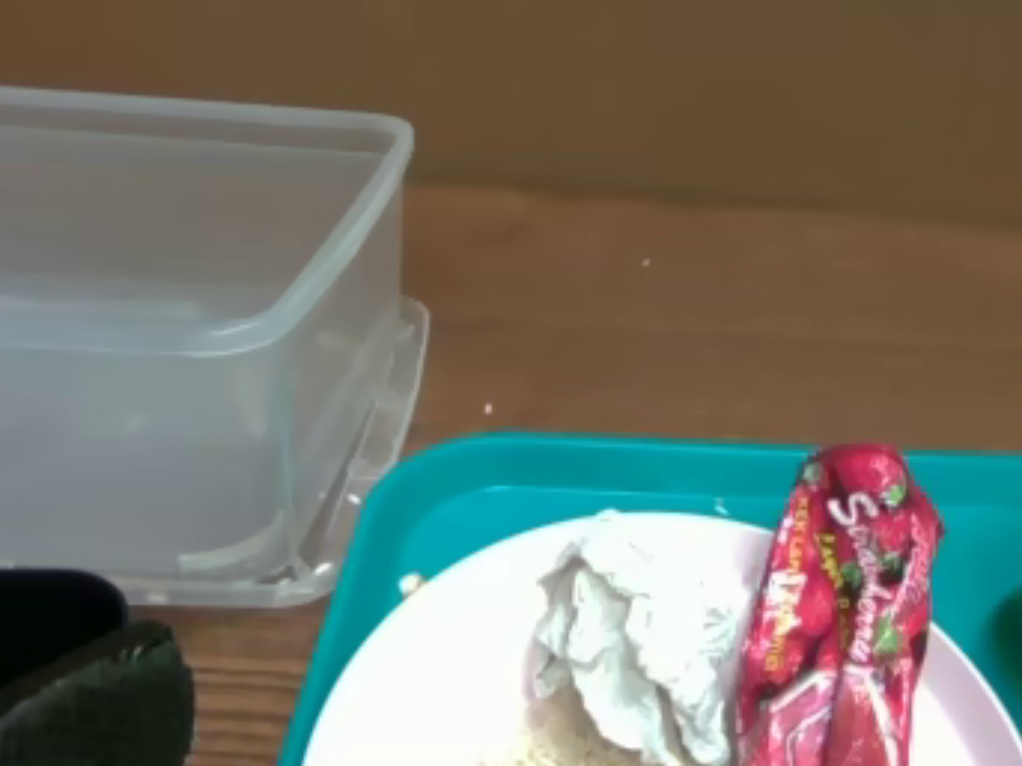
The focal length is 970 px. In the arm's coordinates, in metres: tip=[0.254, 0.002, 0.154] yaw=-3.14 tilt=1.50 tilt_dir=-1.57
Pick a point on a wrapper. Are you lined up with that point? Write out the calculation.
Wrapper: pixel (832, 660)
Spot straight below the gripper: below the picture
Offset right in the picture ≈ 0.056 m
Offset up in the picture ≈ 0.109 m
Picture right, in the arm's axes = (cos(yaw), sin(yaw)) = (cos(-3.14), sin(-3.14)) = (-1.000, -0.002)
Picture up, in the arm's axes = (-sin(yaw), cos(yaw)) = (0.002, -1.000)
Move = offset right · picture right + offset up · picture up = 0.056 · (-1.000, -0.002) + 0.109 · (0.002, -1.000) = (-0.056, -0.109) m
Goal = tip + move = (0.254, 0.002) + (-0.056, -0.109) = (0.198, -0.107) m
Distance to move = √((-0.056)² + (-0.109)²) = 0.123 m
Lined up (within 0.02 m)? 0.123 ≥ 0.02, so no
